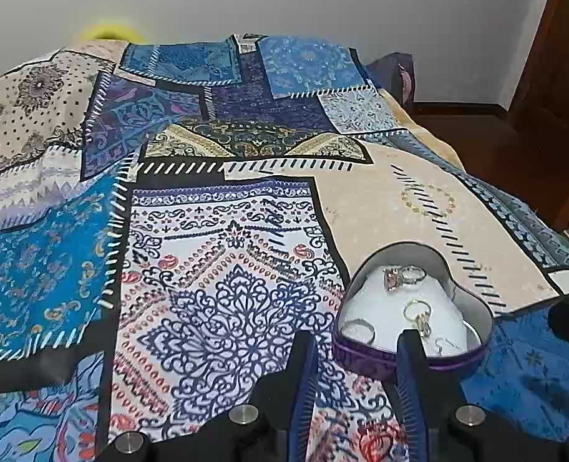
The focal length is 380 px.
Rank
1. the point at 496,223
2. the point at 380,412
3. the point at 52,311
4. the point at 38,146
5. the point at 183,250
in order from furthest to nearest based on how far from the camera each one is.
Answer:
the point at 38,146 > the point at 496,223 > the point at 183,250 > the point at 52,311 > the point at 380,412

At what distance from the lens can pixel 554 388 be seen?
194 mm

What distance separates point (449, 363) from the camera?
0.639ft

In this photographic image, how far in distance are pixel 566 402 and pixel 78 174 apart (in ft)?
1.864

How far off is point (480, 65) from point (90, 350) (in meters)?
2.174

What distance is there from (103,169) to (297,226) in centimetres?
28.6

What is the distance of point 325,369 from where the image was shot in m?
0.225

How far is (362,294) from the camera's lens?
0.827 ft

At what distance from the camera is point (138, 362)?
198 millimetres

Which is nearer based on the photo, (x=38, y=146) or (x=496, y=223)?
(x=496, y=223)

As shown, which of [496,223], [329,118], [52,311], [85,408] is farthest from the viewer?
[329,118]

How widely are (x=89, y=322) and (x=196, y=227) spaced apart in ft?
0.397

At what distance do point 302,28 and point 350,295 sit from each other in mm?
1445

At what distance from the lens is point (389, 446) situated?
0.185 metres

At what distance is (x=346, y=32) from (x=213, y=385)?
1586 millimetres

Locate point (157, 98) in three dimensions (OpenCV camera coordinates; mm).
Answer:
(-218, -218, 590)

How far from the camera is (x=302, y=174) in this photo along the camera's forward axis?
367 millimetres

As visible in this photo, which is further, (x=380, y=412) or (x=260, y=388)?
(x=380, y=412)

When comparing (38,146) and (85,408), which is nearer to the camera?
(85,408)

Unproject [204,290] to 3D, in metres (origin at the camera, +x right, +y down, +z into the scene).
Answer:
(-0.058, 0.042, 0.270)

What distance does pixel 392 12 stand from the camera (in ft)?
4.710

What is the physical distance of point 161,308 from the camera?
237 mm

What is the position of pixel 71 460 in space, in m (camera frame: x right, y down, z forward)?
(-0.110, 0.106, 0.140)
